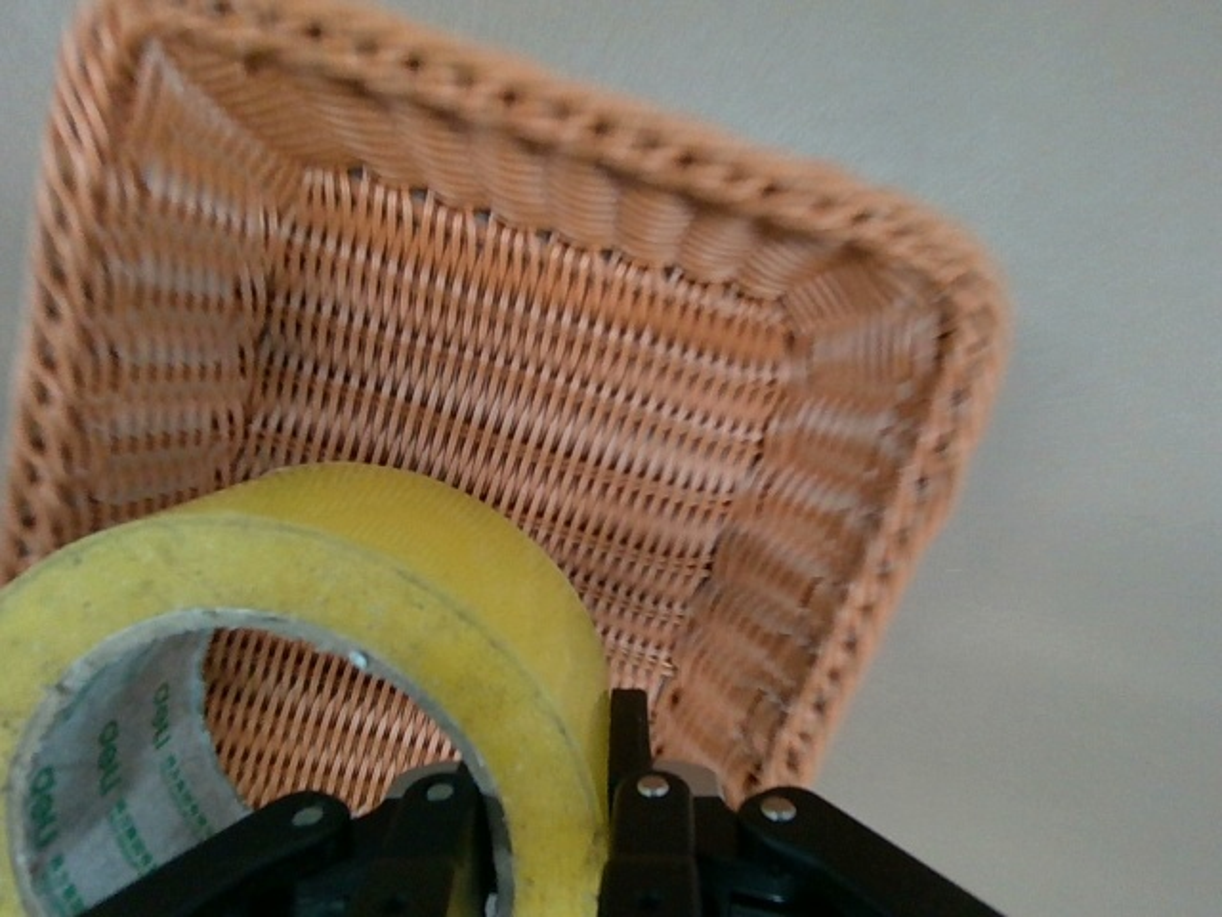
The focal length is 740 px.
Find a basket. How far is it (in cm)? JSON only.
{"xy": [340, 234], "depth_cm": 23.4}
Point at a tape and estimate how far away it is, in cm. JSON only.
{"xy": [375, 564], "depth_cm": 10.5}
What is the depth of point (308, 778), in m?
0.283
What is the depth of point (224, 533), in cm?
10.4
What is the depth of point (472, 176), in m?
0.211
